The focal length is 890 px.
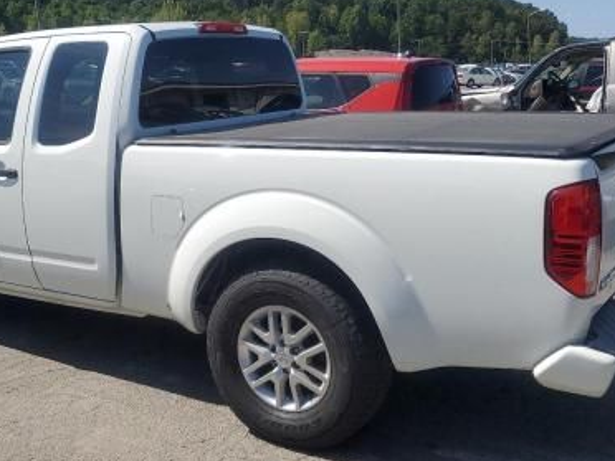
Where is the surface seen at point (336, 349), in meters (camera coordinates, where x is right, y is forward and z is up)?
(0.12, 3.75, -0.50)

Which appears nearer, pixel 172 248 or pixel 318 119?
pixel 172 248

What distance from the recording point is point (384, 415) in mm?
4421

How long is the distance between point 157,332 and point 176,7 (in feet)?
227

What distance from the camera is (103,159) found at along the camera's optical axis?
4.34 m

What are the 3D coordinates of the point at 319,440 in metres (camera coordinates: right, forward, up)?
(0.05, 3.89, -0.92)

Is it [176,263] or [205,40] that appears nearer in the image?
[176,263]

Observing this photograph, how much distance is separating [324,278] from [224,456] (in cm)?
92

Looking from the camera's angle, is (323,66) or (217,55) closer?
(217,55)

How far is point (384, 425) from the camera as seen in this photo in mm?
4302

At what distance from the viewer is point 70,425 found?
4.18 metres

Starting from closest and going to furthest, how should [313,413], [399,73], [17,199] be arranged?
[313,413] → [17,199] → [399,73]

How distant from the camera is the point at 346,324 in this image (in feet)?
12.2

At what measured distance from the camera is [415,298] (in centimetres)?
359

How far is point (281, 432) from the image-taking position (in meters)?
3.95

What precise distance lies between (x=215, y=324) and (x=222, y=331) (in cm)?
4

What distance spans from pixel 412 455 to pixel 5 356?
2.55 metres

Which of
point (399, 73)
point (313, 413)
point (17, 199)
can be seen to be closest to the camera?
point (313, 413)

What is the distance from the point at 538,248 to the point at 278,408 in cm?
138

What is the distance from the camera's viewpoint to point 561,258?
10.9ft

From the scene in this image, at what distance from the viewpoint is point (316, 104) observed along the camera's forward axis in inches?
399

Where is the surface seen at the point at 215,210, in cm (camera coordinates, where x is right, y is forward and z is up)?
(-42, 402, 9)

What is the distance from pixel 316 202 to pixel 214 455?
1.22 metres
